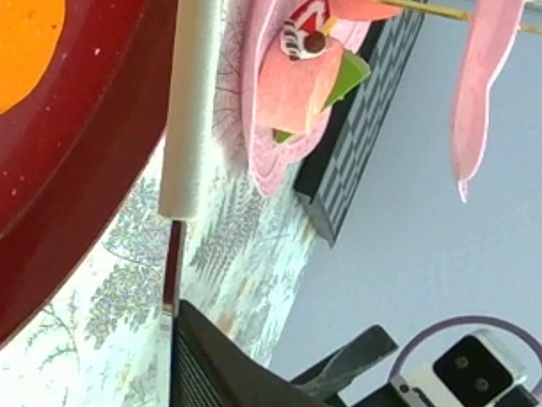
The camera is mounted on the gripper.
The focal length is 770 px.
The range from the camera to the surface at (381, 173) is 103.8 centimeters.
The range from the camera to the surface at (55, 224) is 24.5 centimeters.
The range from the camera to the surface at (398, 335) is 102.2 centimeters.
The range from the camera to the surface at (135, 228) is 36.3 centimeters.
